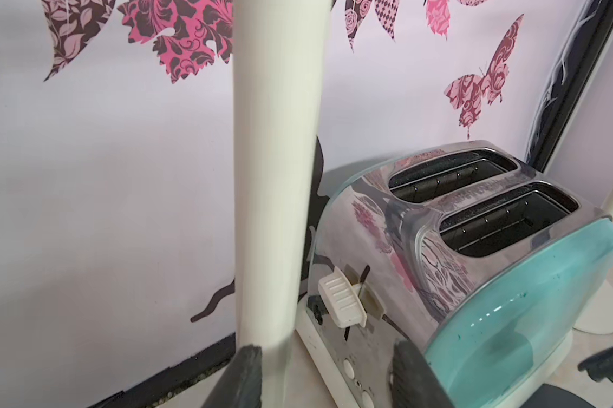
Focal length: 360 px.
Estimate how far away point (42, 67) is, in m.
0.21
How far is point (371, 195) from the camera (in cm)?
30.2
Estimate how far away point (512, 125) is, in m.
0.69
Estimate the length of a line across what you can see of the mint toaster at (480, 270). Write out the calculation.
Real size ≈ 28.1 cm
Opposite edges: (318, 366), (593, 204)
Size in the image = sqrt((593 - 318)^2 + (366 - 204)^2) = 319 px
